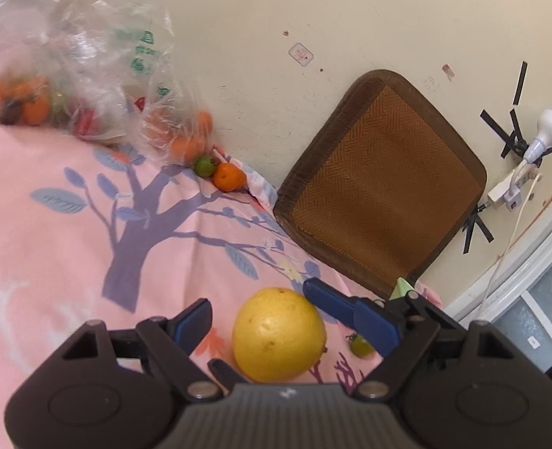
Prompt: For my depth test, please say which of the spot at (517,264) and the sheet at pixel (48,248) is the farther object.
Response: That would be the spot at (517,264).

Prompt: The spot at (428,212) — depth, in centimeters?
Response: About 51.9 centimeters from the camera.

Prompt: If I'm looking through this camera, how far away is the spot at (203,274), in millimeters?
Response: Maybe 224 millimeters.

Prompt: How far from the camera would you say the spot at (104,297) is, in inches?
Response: It's 5.7 inches away.

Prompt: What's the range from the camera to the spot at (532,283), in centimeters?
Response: Depth: 54.0 centimeters.

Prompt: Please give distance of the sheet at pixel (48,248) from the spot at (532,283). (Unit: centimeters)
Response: Somewhere around 93.6 centimeters.

